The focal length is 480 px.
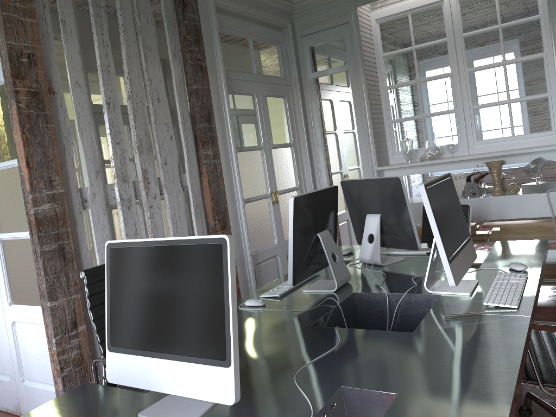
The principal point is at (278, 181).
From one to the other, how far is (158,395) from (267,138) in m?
2.89

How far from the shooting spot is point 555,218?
7.00m

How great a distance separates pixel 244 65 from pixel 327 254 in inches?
86.7

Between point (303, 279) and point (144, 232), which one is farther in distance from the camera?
point (144, 232)

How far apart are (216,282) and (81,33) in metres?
3.84

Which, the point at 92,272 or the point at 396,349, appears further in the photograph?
the point at 92,272

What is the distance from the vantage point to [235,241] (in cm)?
356

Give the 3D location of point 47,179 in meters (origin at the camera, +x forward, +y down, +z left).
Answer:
(2.35, -0.01, 1.13)

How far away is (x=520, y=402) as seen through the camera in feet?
8.02

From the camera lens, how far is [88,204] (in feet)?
8.55

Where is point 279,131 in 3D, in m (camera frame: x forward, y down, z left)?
(4.37, -0.45, -0.02)

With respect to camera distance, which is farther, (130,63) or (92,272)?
(130,63)

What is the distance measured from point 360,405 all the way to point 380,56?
3.84 meters

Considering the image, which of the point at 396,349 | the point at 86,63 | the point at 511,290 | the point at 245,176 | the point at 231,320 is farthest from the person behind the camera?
the point at 86,63

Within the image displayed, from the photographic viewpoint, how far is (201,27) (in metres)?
3.48

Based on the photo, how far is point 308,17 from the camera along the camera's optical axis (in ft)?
15.0

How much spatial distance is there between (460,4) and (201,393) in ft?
13.3

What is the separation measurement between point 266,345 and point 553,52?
3499mm

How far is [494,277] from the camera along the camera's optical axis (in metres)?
2.16

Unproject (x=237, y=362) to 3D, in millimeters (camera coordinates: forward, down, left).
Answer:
(1196, 450, 101)

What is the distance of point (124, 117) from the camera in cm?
478

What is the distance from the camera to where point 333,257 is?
8.39 feet

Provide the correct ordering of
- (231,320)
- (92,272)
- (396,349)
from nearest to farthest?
1. (231,320)
2. (396,349)
3. (92,272)
